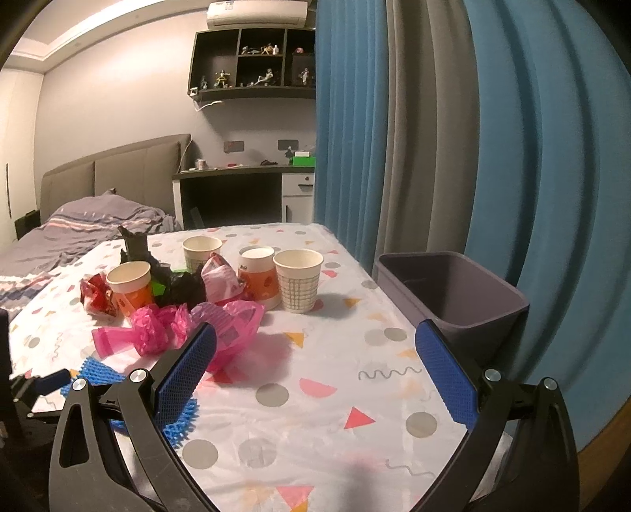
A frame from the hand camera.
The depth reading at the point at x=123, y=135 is 1.48 metres.
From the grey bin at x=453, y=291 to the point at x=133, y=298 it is 0.59 metres.
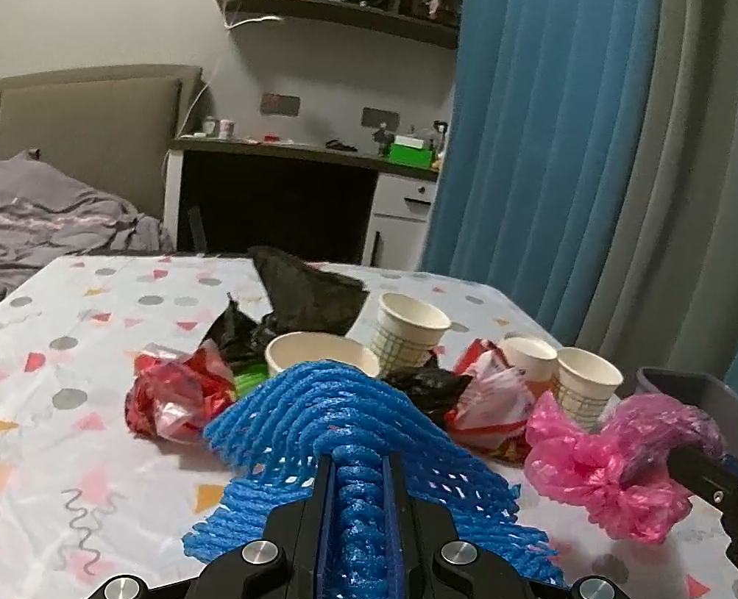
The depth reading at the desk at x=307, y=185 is 1.66 metres.
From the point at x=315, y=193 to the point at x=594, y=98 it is 1.11 metres.
